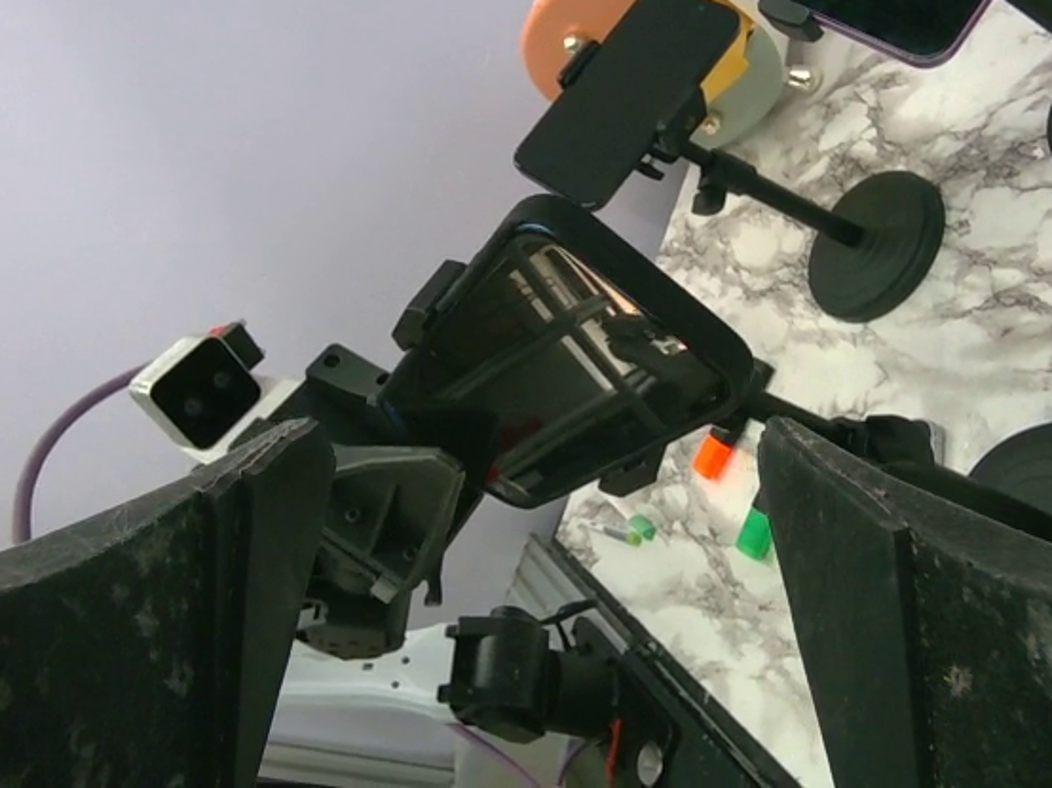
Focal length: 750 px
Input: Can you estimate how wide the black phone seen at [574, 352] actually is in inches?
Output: 2.9 in
